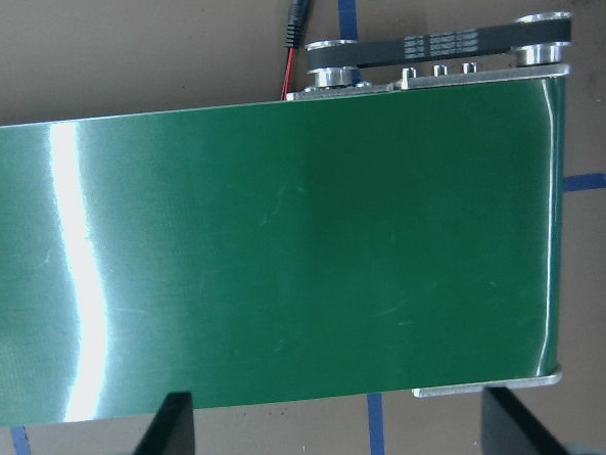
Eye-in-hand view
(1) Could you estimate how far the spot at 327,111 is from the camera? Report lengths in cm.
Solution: Roughly 21.7 centimeters.
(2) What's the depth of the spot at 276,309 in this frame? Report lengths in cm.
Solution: 23.7 centimeters or so.
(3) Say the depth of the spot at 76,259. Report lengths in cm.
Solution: Approximately 22.8 centimeters.
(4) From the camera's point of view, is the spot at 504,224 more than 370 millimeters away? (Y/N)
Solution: N.
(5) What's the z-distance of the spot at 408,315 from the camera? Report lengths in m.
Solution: It's 0.240 meters away.
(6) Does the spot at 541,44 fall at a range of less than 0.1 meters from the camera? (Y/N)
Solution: N.
